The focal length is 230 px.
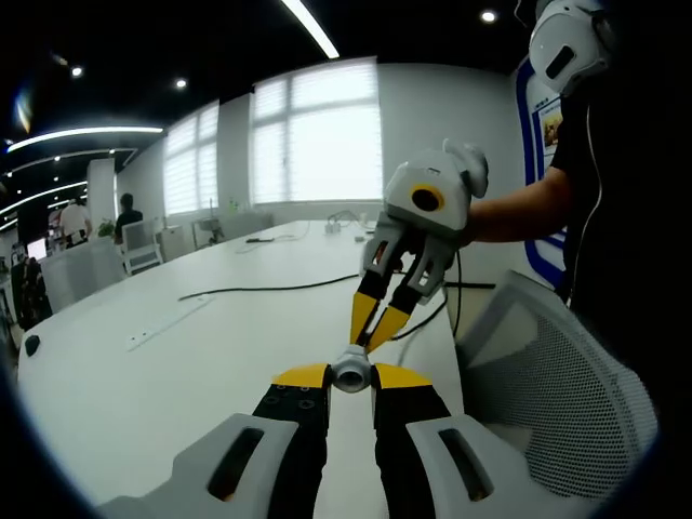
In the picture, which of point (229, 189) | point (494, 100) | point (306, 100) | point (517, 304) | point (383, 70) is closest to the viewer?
point (517, 304)

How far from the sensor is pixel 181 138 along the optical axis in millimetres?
2888

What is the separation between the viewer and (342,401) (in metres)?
0.256

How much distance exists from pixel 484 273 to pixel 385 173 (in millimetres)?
1556

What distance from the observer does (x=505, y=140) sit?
5.745ft

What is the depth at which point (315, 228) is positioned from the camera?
1699 mm

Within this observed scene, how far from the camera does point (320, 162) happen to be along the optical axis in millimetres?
2455

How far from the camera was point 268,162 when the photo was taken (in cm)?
262.3

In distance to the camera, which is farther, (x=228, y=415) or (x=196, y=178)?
(x=196, y=178)

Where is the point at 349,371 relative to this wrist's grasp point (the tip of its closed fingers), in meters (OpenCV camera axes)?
(-0.003, -0.001, -0.004)

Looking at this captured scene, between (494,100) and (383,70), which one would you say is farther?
(383,70)

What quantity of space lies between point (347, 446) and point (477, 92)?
290.3 cm

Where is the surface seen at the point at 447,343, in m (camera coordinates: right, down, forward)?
(0.172, 0.144, 0.361)

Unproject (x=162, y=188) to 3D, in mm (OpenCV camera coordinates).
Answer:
(-3747, -1468, 3280)

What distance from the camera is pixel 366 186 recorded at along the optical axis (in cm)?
239.7

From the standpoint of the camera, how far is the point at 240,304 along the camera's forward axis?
52.2 cm

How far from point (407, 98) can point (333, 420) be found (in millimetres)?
2683

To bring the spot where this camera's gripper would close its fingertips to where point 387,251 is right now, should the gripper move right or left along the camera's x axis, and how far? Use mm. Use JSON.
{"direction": "right", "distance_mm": 32}

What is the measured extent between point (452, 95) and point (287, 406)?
276.7 cm

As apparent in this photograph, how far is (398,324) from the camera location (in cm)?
18.6

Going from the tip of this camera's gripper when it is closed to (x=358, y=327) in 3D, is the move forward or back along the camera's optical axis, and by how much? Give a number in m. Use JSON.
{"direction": "forward", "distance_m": 0.075}

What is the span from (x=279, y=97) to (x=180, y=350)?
3.123m

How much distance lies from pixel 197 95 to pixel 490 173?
15.119 ft

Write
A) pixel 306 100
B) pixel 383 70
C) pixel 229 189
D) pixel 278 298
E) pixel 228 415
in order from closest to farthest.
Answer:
1. pixel 228 415
2. pixel 278 298
3. pixel 383 70
4. pixel 306 100
5. pixel 229 189

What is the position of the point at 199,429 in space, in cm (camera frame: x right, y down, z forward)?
(-18.5, 20.7, 17.8)

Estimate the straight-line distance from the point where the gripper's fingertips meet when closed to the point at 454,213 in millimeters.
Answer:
142
